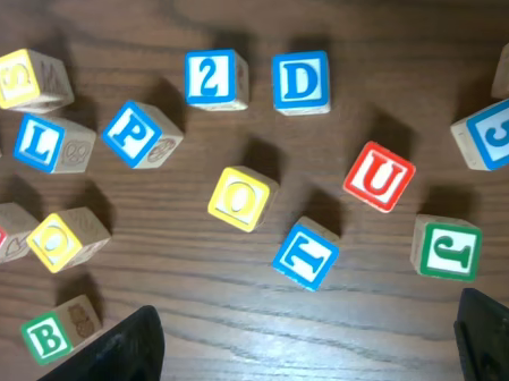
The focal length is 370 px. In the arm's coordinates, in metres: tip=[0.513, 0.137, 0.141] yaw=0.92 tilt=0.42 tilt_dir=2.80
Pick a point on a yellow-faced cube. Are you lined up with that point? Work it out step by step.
Yellow-faced cube: at (246, 189)
Spot straight below the gripper: (326, 250)
Error right in the image: about -0.047 m
Error up in the image: about 0.033 m
Image right, in the arm's axes = (cos(yaw), sin(yaw)) = (cos(0.92), sin(0.92)) = (0.606, 0.796)
Image up, in the arm's axes = (-sin(yaw), cos(yaw)) = (-0.796, 0.606)
Move = error right * image right + error up * image up = -0.047 * (0.606, 0.796) + 0.033 * (-0.796, 0.606) = (-0.055, -0.017) m
Goal = tip + move = (0.513, 0.137) + (-0.055, -0.017) = (0.458, 0.120) m
Distance to move = sqrt((-0.055)^2 + (-0.017)^2) = 0.058 m
Lined up (within 0.02 m)? 0.058 >= 0.02, so no
